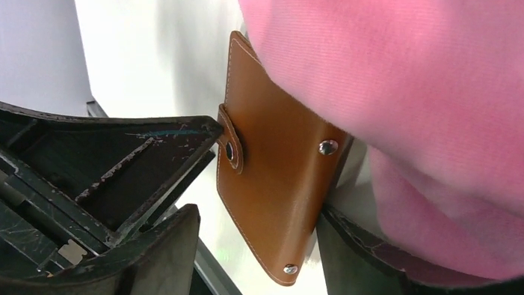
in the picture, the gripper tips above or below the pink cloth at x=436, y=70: Below
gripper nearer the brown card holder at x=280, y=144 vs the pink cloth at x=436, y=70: The brown card holder
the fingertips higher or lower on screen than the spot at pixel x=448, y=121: Lower
